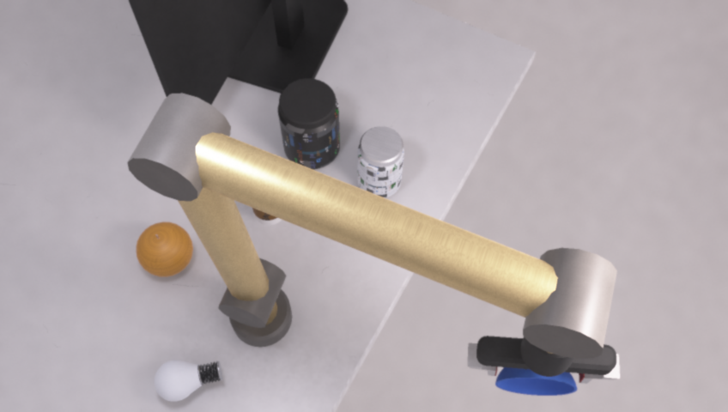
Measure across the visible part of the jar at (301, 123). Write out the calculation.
Physical size ≈ 8.1 cm
Edge pixels: (279, 124), (338, 122)
Apparent size = √((338 - 279)² + (124 - 122)²) = 59 px
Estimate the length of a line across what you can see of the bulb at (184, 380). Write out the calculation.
Physical size ≈ 8.1 cm
Edge pixels: (154, 380), (221, 380)
Apparent size = 221 - 154 = 67 px
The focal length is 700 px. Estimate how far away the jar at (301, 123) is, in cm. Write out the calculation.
Depth = focal length × physical size / apparent size = 700 × 8.1 / 59 = 96.1 cm
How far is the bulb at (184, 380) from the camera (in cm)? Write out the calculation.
Depth = focal length × physical size / apparent size = 700 × 8.1 / 67 = 84.6 cm
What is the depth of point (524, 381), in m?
0.804
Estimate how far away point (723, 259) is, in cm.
191.2
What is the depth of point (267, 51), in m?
1.148
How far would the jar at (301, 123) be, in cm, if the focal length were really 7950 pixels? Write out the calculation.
Depth = focal length × physical size / apparent size = 7950 × 8.1 / 59 = 1091.4 cm
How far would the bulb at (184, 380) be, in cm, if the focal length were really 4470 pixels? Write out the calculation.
Depth = focal length × physical size / apparent size = 4470 × 8.1 / 67 = 540.4 cm
